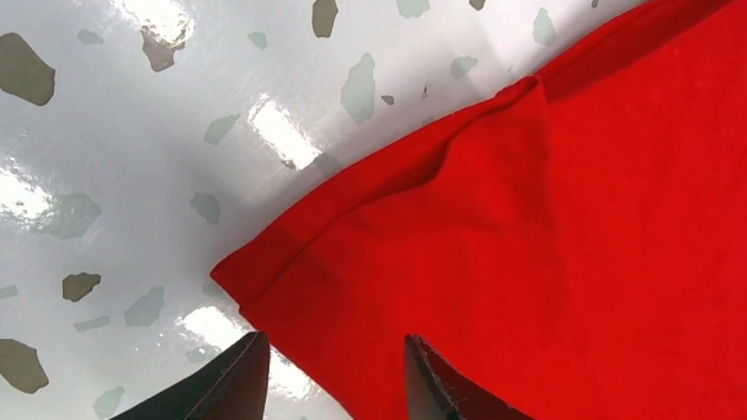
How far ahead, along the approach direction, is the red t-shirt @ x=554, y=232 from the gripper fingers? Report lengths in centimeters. about 7.0 cm
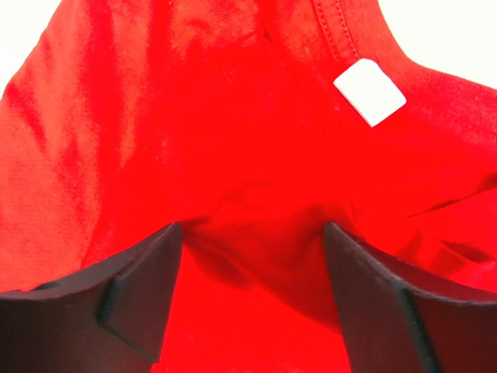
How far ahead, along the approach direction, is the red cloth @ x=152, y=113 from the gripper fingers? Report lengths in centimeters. about 4.3 cm
